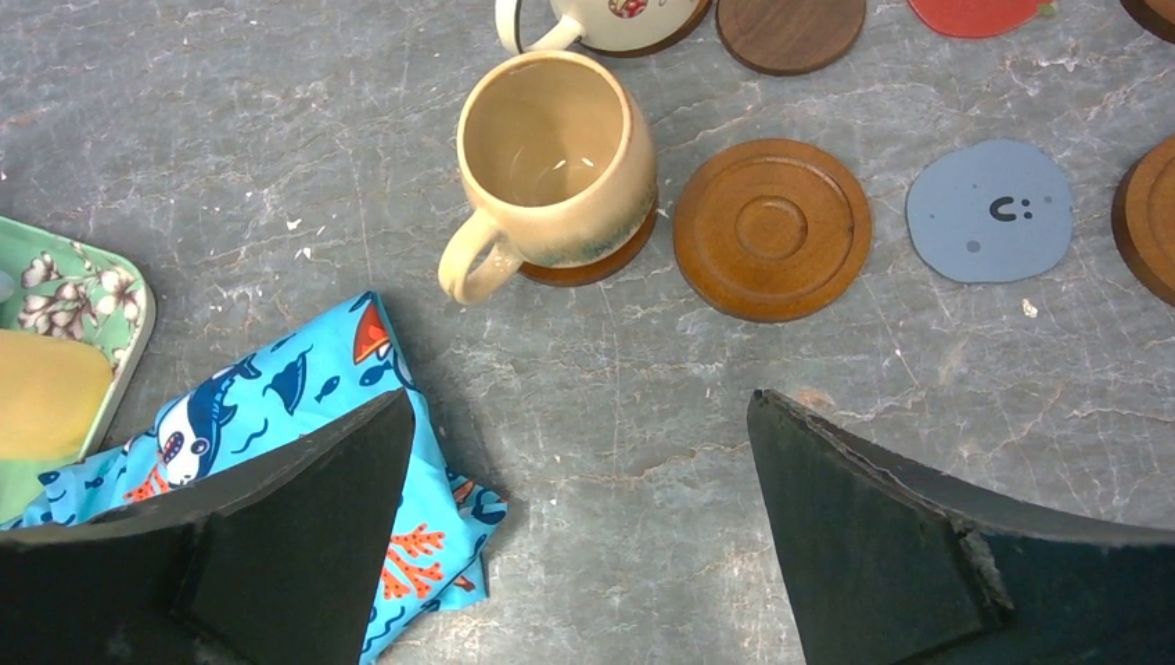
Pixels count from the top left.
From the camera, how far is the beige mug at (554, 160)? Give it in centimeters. I'd say 35.4 cm.
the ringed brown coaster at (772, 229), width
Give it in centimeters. Best guess: 10.8 cm.
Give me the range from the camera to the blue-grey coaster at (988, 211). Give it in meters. That's 0.328 m.
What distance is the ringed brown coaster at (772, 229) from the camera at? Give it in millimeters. 343 mm or so.
